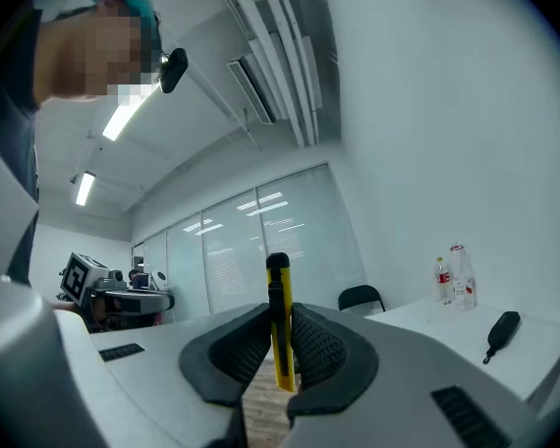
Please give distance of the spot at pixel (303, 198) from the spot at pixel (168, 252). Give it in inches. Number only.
115.2
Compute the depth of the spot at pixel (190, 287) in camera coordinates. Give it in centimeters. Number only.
230.8
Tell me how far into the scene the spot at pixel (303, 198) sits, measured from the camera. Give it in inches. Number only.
79.2
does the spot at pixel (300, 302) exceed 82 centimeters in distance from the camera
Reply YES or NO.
YES
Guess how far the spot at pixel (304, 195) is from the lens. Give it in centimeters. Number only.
202.0
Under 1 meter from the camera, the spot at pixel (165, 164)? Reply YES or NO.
NO
